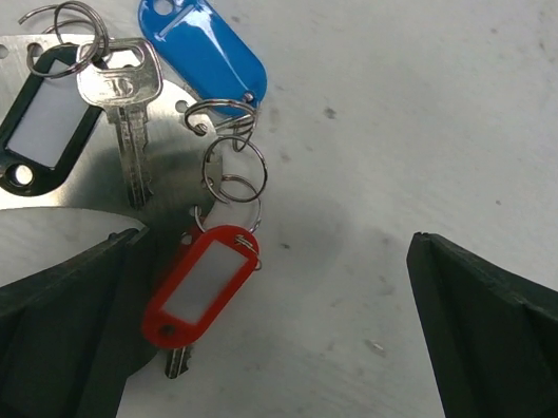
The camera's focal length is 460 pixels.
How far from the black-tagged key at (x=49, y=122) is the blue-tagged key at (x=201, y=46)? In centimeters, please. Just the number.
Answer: 5.3
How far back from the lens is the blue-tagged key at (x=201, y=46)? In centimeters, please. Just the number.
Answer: 14.5
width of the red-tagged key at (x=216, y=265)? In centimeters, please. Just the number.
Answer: 2.0
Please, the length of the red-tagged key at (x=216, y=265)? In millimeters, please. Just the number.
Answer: 45
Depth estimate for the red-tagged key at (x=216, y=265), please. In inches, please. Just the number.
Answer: 5.6
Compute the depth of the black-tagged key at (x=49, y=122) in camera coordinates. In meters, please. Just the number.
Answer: 0.141
